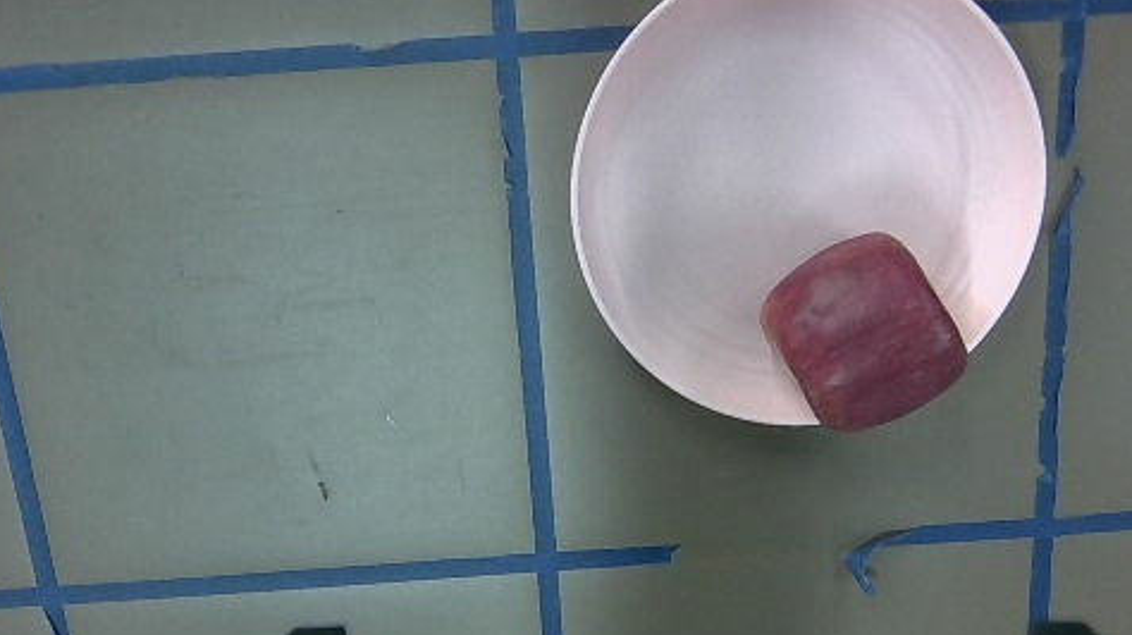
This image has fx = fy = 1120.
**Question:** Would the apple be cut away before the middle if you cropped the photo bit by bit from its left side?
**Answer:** no

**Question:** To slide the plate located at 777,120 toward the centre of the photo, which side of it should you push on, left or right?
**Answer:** right

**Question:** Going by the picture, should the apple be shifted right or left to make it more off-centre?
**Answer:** right

